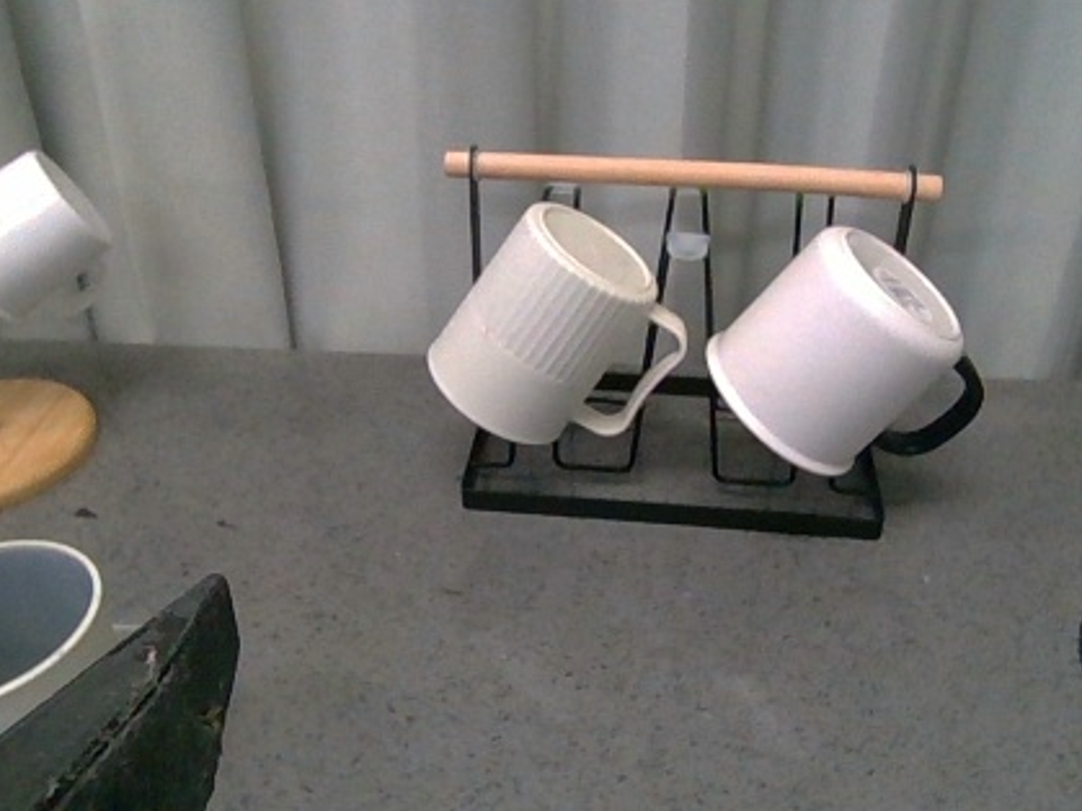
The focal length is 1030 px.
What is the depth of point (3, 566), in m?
0.390
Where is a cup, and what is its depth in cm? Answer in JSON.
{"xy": [561, 300], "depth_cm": 47.4}
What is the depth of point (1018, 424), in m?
0.637
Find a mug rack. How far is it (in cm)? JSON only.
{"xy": [688, 463], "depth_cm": 59.3}
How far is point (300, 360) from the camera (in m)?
0.701
